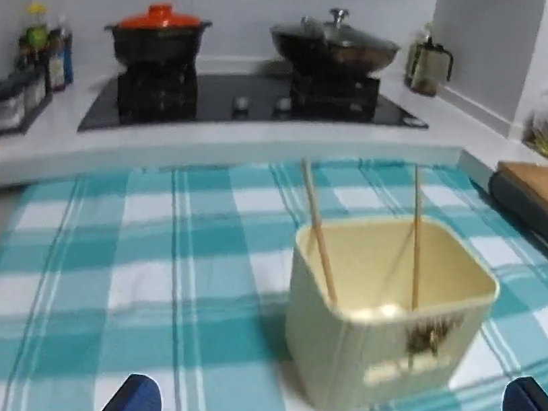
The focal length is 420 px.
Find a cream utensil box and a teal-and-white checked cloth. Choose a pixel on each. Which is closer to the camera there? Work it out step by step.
Cream utensil box: at (364, 352), depth ≈ 30.7 cm
Teal-and-white checked cloth: at (162, 276), depth ≈ 46.9 cm
Depths: 30.7 < 46.9
Closer to the camera: cream utensil box
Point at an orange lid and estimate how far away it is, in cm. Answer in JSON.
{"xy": [158, 18], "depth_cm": 72.4}
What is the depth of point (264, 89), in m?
0.967
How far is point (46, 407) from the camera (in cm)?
29.9
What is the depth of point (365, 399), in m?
0.357
